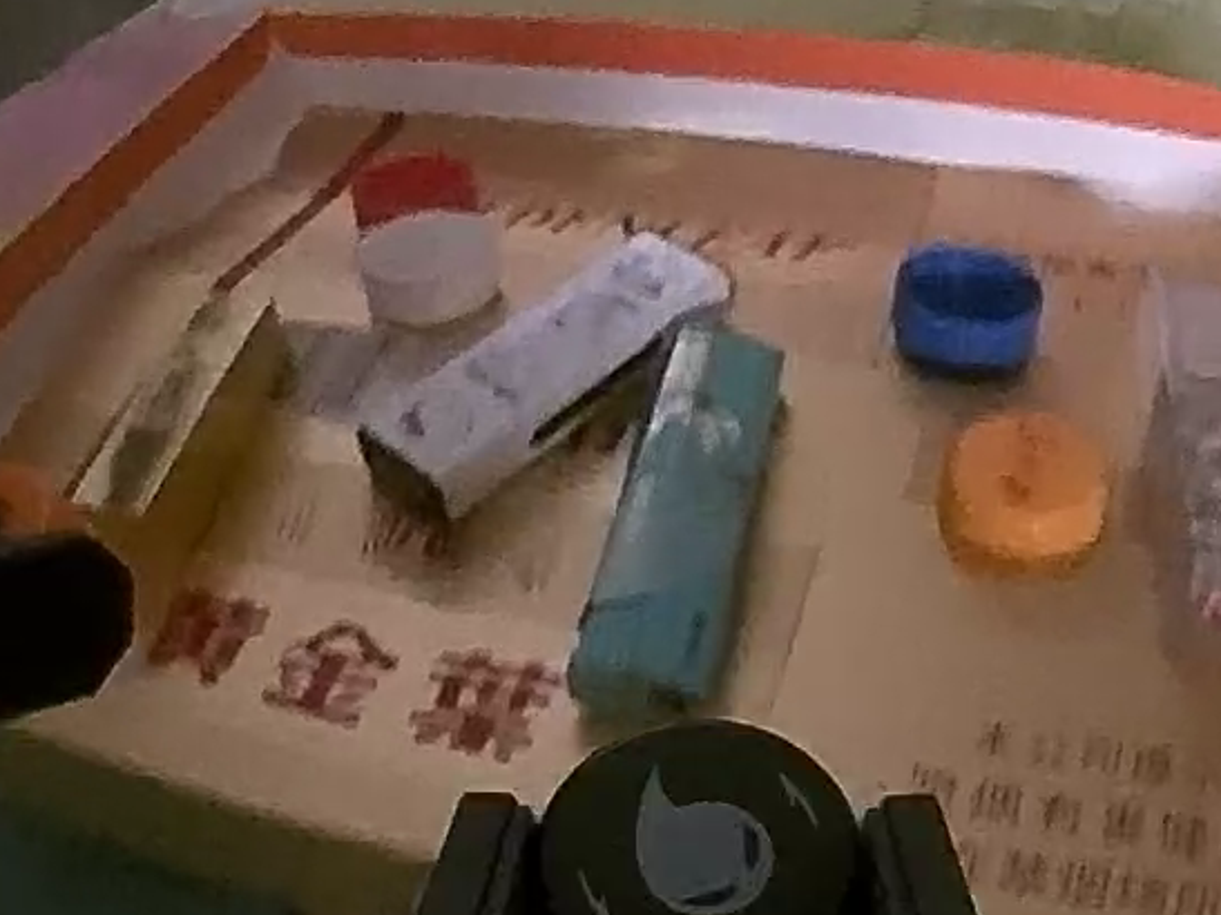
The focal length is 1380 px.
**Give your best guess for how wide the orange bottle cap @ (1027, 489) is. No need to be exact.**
~3 centimeters.

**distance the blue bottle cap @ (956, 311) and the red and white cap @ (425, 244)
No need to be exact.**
~11 centimeters.

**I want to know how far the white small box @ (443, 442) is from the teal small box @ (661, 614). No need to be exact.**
~6 centimeters.

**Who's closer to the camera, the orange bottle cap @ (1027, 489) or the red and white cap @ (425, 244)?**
The orange bottle cap.

